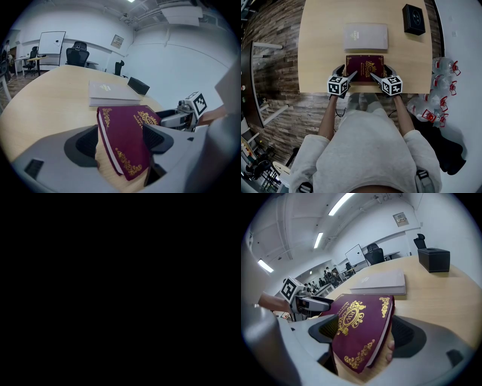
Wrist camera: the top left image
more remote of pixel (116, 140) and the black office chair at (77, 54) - The black office chair at (77, 54).
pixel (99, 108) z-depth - 132 millimeters.
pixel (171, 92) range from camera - 1016 millimeters.
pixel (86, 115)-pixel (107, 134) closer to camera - Pixel (107, 134).
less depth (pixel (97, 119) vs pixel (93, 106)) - Pixel (97, 119).
